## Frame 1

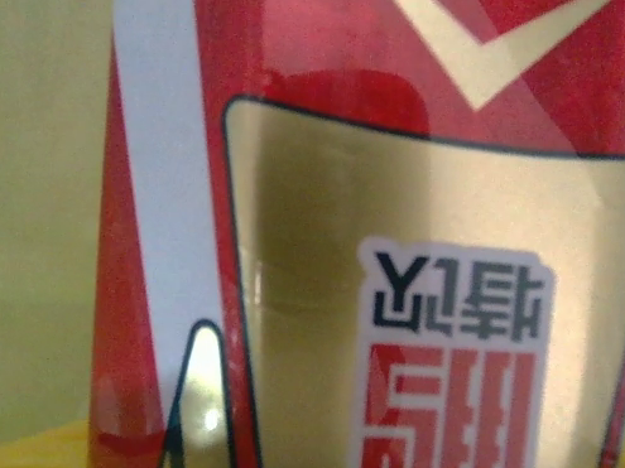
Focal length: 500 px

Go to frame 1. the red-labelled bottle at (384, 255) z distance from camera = 5 cm
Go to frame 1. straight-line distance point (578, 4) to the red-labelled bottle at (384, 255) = 3 cm
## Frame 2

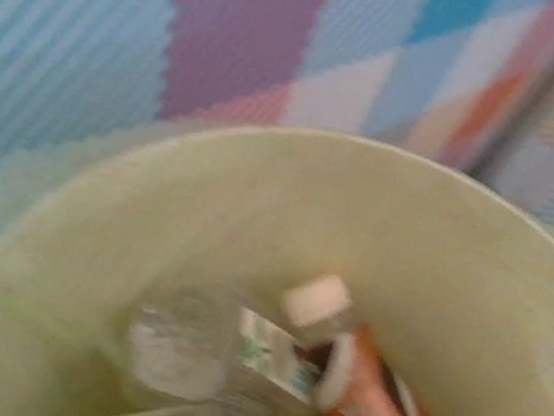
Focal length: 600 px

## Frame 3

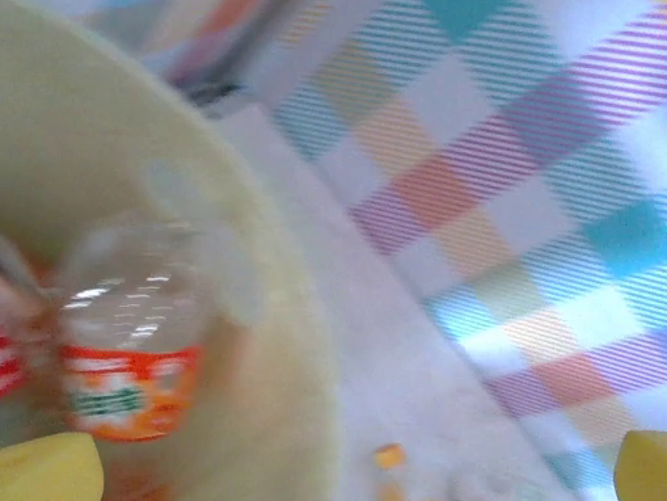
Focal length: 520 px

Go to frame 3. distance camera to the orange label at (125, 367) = 21 cm
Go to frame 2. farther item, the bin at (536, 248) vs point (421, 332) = point (421, 332)
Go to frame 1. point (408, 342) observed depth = 5 cm
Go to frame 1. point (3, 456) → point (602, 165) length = 9 cm
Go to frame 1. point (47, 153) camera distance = 14 cm
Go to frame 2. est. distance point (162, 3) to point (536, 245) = 18 cm
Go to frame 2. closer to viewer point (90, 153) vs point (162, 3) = point (162, 3)
